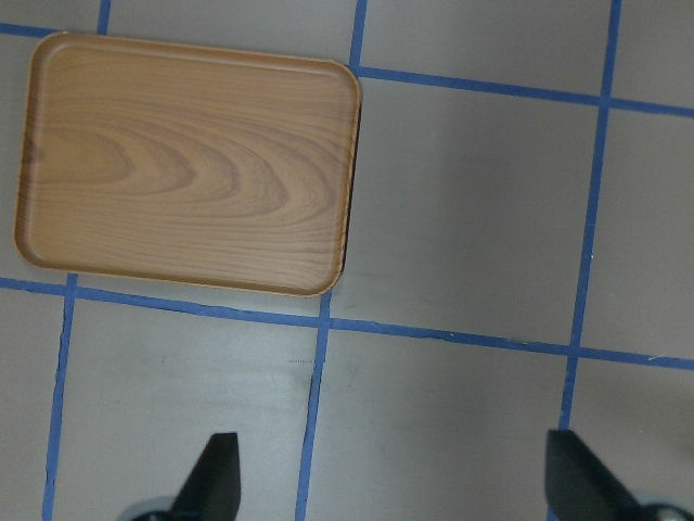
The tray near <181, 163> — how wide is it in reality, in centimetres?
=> 22.2 centimetres
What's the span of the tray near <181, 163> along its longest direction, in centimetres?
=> 31.3 centimetres
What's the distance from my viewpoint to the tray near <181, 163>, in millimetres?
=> 476 millimetres
